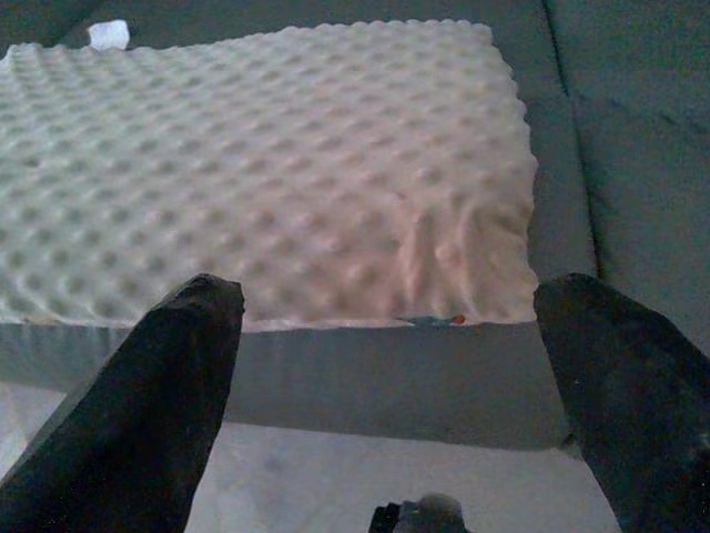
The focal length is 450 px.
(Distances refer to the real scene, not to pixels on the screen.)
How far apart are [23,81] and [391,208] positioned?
308mm

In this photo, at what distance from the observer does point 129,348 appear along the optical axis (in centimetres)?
6.7

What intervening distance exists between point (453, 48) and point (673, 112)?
186mm

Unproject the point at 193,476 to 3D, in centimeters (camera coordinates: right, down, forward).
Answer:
(-2.6, 3.5, 7.3)

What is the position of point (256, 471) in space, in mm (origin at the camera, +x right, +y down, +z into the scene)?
(-152, 319, 689)

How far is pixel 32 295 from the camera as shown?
25.0cm

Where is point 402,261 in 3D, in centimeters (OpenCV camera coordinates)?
(2.2, 0.0, 22.3)

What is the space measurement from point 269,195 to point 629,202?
0.779 ft

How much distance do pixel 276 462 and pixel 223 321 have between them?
681 millimetres

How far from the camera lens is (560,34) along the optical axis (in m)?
0.435

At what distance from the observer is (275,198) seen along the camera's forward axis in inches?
9.62

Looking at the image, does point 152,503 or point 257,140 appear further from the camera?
point 257,140

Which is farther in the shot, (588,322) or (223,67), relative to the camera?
(223,67)

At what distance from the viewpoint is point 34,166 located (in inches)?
11.01

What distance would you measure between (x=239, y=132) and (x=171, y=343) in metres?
0.233

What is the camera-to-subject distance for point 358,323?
0.232 m

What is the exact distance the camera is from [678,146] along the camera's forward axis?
331mm

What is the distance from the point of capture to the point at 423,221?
22.2 cm

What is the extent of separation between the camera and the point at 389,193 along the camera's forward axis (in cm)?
23.3

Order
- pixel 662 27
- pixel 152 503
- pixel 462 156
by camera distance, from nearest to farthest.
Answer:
pixel 152 503 → pixel 462 156 → pixel 662 27

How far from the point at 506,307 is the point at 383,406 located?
110 mm

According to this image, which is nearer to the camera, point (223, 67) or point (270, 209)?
point (270, 209)

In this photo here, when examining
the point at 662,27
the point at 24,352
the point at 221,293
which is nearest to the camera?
the point at 221,293
